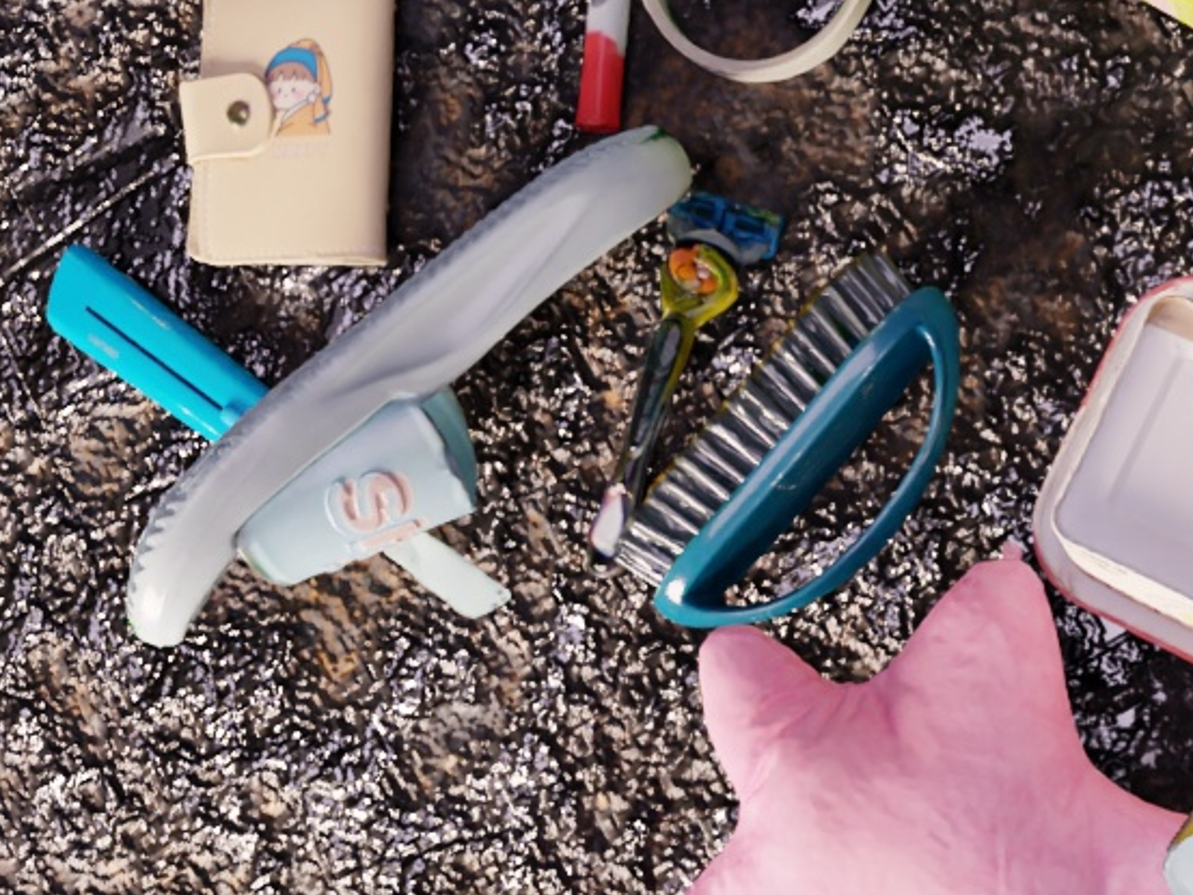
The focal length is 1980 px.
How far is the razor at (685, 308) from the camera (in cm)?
69.7
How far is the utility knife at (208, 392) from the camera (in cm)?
73.9
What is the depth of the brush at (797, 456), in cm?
66.3
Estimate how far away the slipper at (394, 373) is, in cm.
68.1
